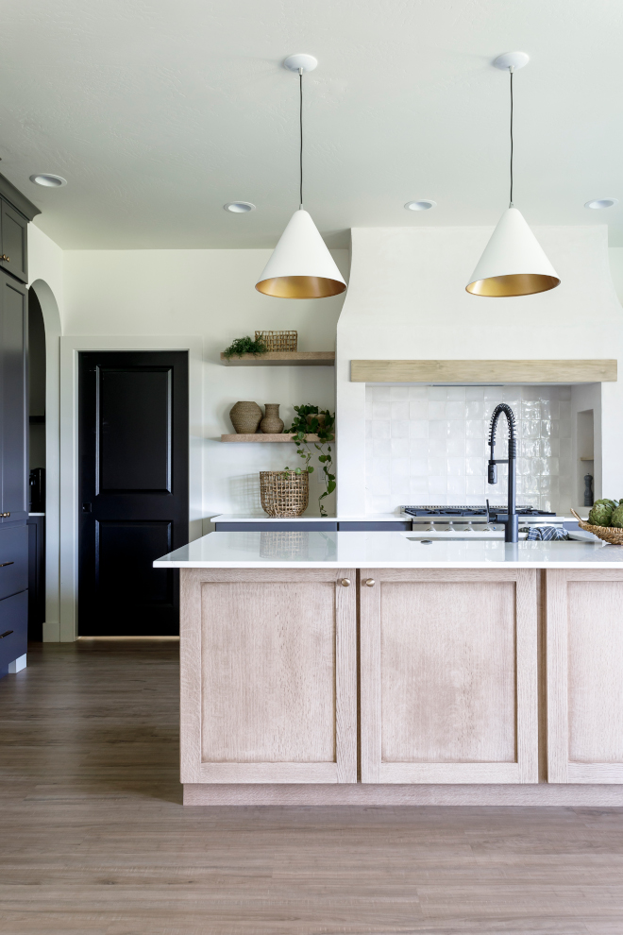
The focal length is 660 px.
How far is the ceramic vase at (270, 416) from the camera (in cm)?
458.2
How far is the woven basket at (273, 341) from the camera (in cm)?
456.6
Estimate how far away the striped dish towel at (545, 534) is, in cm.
280.1
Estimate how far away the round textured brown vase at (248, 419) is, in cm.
455.9
